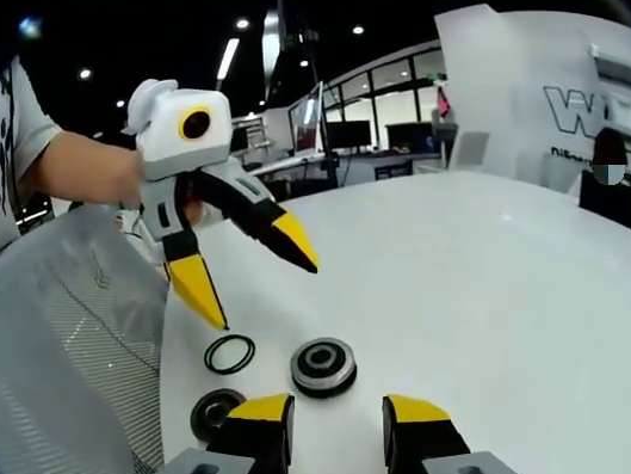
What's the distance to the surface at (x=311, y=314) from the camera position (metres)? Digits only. 0.219
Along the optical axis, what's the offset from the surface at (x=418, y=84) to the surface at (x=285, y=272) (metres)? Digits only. -2.577
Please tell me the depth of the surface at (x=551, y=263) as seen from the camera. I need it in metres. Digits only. 0.221
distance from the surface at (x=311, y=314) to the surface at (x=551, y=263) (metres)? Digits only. 0.313
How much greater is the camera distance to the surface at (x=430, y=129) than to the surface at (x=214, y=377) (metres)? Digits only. 2.539
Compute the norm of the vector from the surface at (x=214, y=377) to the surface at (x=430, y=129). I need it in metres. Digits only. 3.274
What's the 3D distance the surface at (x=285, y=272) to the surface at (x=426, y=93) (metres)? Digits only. 3.593
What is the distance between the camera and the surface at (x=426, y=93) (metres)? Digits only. 2.835
